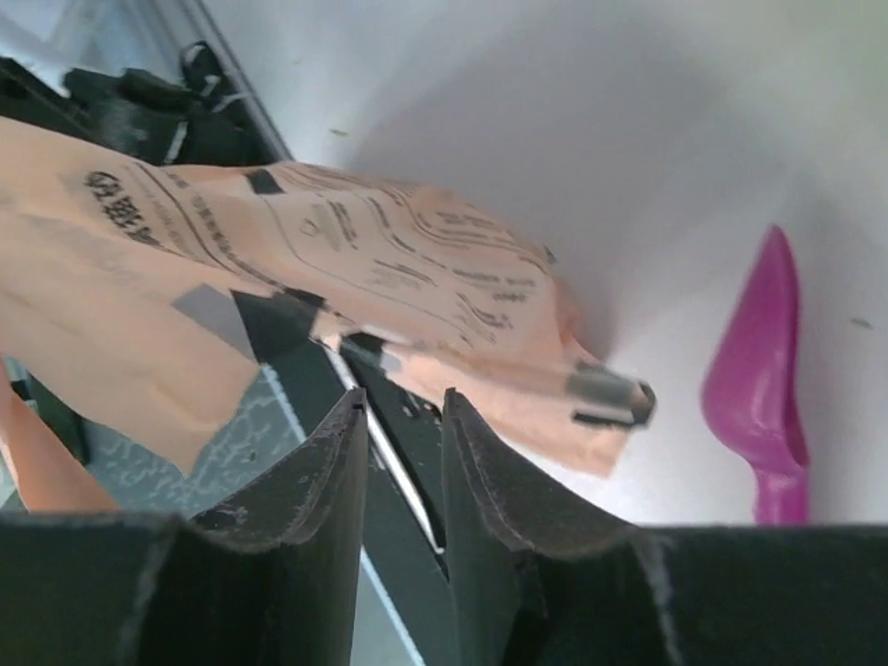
Input: What lateral offset do the fingertips have to make up to be aligned with the magenta plastic scoop @ (747,391)?
a. left 16.6 centimetres
b. right 16.6 centimetres
Output: b
Input: What distance along the pointing axis separates the jaws from the magenta plastic scoop @ (747,391)?
a. 17.4 centimetres
b. 11.7 centimetres
c. 7.9 centimetres
Output: c
